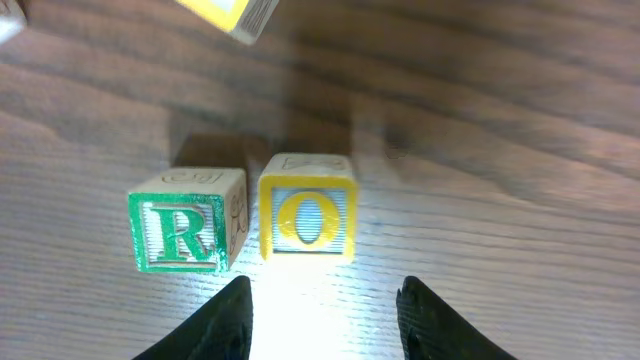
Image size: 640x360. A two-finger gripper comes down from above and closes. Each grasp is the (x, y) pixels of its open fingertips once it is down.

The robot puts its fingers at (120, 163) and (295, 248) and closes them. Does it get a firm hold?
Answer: No

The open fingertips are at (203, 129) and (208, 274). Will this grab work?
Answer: Yes

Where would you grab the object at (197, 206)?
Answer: [[173, 109], [237, 289]]

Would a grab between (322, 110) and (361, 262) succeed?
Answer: Yes

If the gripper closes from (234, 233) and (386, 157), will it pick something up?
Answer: No

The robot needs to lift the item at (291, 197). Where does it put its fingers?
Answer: [[323, 271], [338, 114]]

